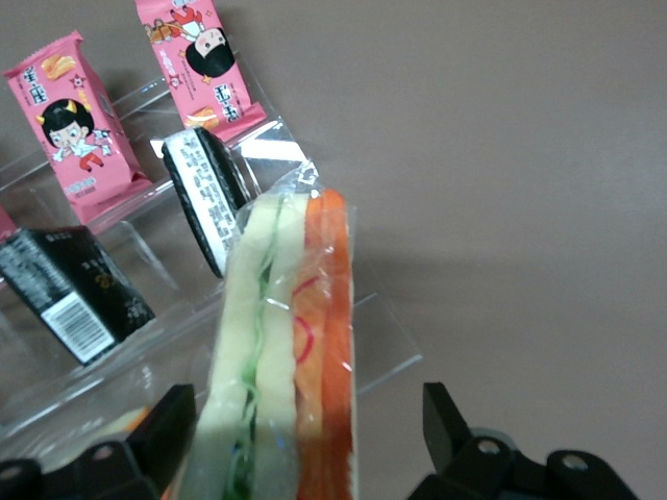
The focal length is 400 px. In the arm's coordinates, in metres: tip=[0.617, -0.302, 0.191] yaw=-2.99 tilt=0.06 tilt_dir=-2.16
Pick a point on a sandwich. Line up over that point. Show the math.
Sandwich: at (293, 365)
Going straight down, the gripper lands at: (312, 388)
Error right in the image: about -0.005 m
Error up in the image: about 0.017 m
Image right, in the arm's axes = (cos(yaw), sin(yaw)) = (cos(-2.99), sin(-2.99)) = (-0.989, -0.151)
Image up, in the arm's axes = (-sin(yaw), cos(yaw)) = (0.151, -0.989)
Move = error right * image right + error up * image up = -0.005 * (-0.989, -0.151) + 0.017 * (0.151, -0.989) = (0.008, -0.016) m
Goal = tip + move = (0.617, -0.302) + (0.008, -0.016) = (0.625, -0.318) m
Distance to move = sqrt(0.008^2 + (-0.016)^2) = 0.018 m
Already lined up (within 0.02 m)? 0.018 < 0.02, so yes
